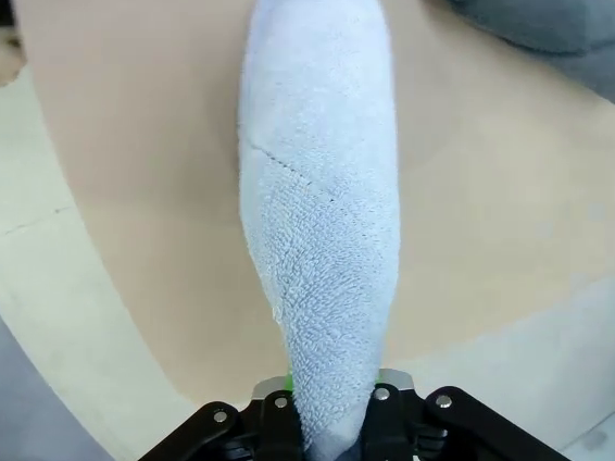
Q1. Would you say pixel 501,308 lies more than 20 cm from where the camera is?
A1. yes

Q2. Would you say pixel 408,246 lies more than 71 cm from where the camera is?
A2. no

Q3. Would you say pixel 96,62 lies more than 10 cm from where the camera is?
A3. yes

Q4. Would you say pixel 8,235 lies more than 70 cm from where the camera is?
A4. yes

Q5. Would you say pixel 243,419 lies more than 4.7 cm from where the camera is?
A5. yes

